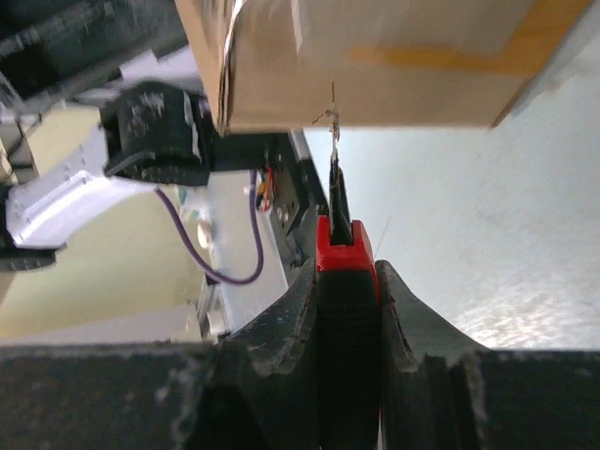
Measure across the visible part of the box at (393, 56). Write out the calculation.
True span ~ 12.8 cm
Edge pixels: (195, 56), (550, 56)
Apparent span = 550 - 195 = 355 px
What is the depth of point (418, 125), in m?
0.169
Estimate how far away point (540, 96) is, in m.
0.165
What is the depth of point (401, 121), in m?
0.162
